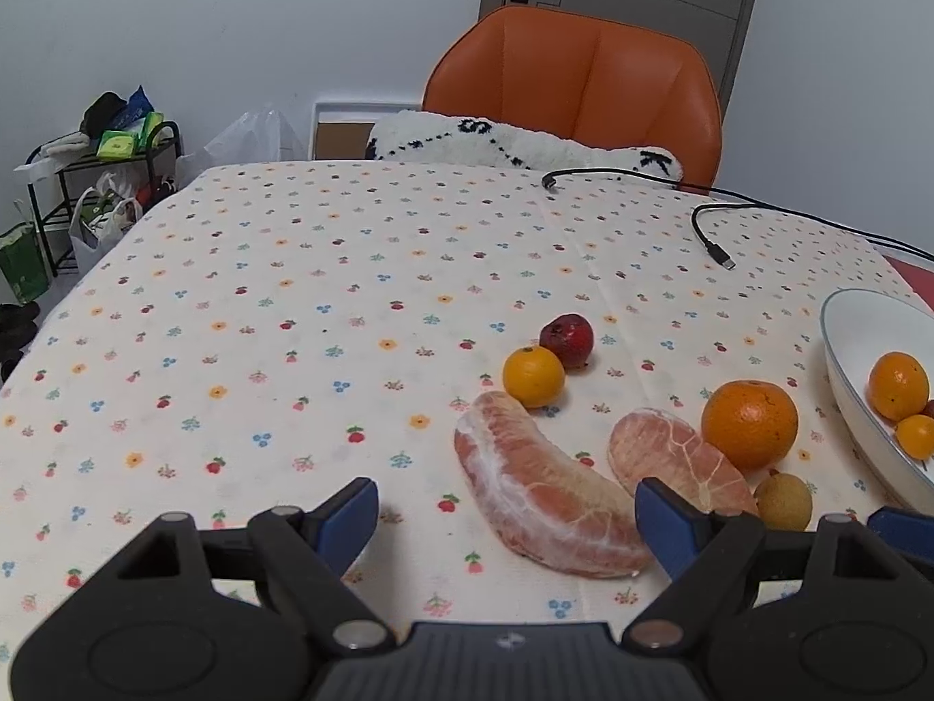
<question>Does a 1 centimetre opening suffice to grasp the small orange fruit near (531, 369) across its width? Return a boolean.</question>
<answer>false</answer>
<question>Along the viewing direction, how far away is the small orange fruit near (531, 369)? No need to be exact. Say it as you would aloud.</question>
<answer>twenty centimetres</answer>
